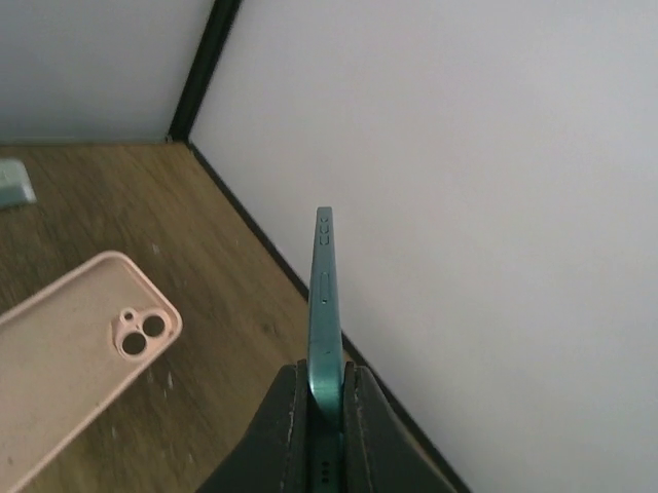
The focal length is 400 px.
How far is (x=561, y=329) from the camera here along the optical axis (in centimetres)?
43.8

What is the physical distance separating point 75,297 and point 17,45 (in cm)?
43.8

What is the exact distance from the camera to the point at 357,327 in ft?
2.01

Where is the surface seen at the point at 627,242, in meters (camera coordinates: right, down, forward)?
(0.292, -0.003, 0.385)

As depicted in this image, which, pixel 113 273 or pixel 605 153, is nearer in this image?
pixel 113 273

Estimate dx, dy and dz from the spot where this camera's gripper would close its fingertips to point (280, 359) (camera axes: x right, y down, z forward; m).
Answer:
(-0.061, 0.110, 0.415)

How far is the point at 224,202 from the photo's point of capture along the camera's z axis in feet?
2.18

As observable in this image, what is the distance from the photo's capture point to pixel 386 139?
518 millimetres

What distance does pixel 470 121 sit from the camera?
0.45 m

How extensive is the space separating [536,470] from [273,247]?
0.48 m

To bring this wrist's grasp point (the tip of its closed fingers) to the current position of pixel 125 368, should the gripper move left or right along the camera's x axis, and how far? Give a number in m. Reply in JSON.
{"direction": "left", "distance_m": 0.136}

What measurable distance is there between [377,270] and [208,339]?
24.5 cm

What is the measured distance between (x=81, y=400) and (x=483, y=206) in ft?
1.38

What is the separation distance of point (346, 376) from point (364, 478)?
0.03m

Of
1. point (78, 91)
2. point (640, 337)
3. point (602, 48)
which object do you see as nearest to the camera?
point (602, 48)

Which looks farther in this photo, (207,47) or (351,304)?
(207,47)

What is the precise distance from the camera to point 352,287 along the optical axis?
60.3cm

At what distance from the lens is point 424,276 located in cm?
52.6

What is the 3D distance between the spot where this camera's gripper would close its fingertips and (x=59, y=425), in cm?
22.4

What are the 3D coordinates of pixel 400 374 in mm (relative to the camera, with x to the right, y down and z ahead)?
(107, 186, 583)

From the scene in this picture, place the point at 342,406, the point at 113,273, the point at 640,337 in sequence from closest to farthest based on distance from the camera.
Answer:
the point at 342,406 → the point at 113,273 → the point at 640,337

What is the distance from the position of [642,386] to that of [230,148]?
2.139 feet

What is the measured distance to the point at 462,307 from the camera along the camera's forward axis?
50.3cm

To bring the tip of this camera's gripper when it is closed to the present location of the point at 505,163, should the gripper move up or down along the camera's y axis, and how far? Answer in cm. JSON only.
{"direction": "up", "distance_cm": 12.5}

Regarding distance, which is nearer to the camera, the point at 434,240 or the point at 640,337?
the point at 640,337

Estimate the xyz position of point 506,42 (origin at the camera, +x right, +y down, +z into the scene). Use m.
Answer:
(0.186, -0.211, 0.411)

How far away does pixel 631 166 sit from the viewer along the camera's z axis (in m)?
0.37
